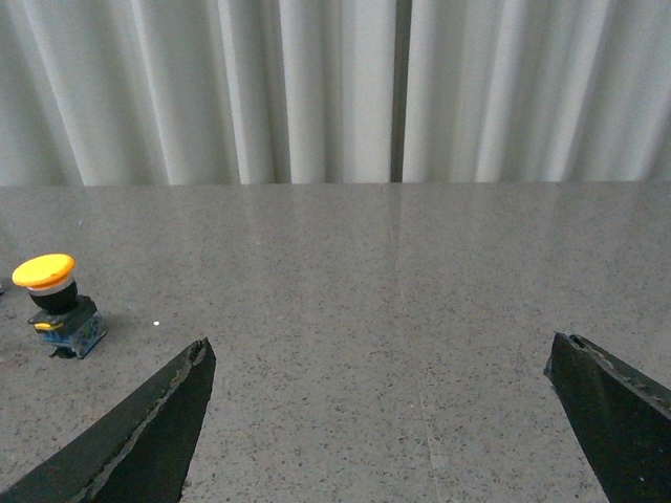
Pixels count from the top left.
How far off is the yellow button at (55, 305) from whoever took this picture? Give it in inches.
~12.0 in
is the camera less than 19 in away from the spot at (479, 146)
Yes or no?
no
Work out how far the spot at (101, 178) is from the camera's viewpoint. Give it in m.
~0.693 m
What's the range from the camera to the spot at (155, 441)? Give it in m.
~0.073 m
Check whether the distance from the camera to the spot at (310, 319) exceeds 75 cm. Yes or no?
no
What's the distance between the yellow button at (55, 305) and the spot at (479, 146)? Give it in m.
~0.613 m
